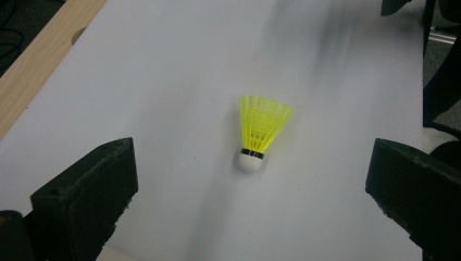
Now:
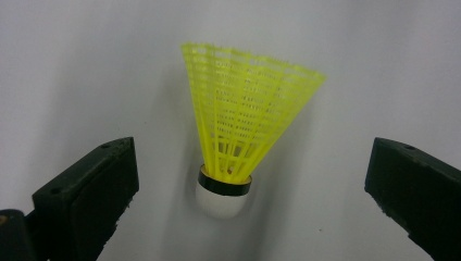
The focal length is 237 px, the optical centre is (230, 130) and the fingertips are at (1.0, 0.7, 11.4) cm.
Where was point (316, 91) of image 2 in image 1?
[292, 117]
